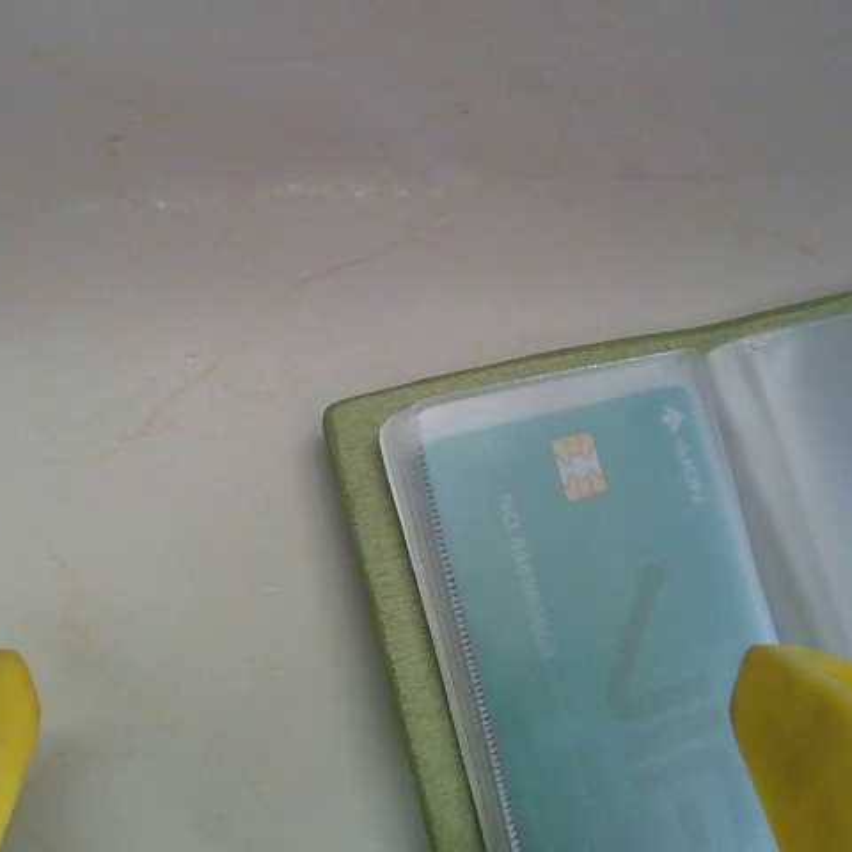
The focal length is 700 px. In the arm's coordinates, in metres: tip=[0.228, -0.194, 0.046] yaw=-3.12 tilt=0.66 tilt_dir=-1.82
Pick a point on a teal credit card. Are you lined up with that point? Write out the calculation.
Teal credit card: at (611, 611)
Where the gripper would land if lowered vertically: (345, 653)
Offset right in the image ~ 0.043 m
Offset up in the image ~ 0.007 m
Image right, in the arm's axes = (cos(yaw), sin(yaw)) = (cos(-3.12), sin(-3.12)) = (-1.000, -0.022)
Image up, in the arm's axes = (-sin(yaw), cos(yaw)) = (0.022, -1.000)
Move = offset right * image right + offset up * image up = 0.043 * (-1.000, -0.022) + 0.007 * (0.022, -1.000) = (-0.043, -0.008) m
Target = tip + move = (0.228, -0.194) + (-0.043, -0.008) = (0.185, -0.202) m
Distance to move = sqrt((-0.043)**2 + (-0.008)**2) = 0.044 m
Lined up (within 0.02 m)? 0.044 >= 0.02, so no
